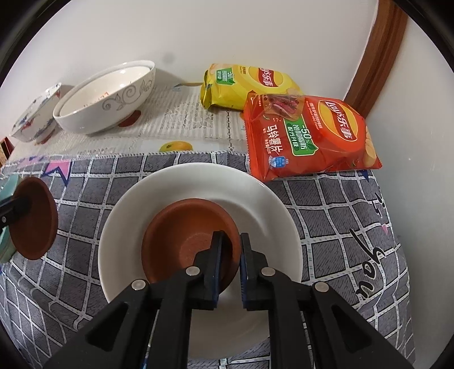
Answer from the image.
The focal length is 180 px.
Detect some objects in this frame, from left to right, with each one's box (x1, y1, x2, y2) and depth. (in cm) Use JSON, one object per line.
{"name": "large white plate", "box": [98, 163, 302, 358], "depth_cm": 12.4}
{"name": "yellow chip bag", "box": [200, 64, 302, 110], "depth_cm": 21.4}
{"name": "red chip bag", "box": [244, 93, 382, 182], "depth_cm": 15.8}

